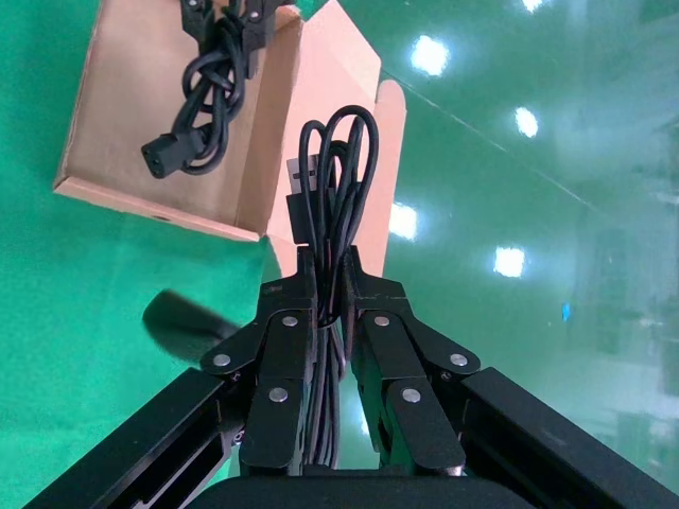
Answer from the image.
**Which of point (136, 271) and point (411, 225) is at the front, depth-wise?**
point (136, 271)

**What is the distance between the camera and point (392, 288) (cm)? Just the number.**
13.1

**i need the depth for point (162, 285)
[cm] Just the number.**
40.2

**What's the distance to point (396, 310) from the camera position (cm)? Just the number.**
12.0

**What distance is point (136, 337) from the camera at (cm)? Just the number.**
38.5

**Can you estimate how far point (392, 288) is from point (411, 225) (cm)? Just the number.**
50.2

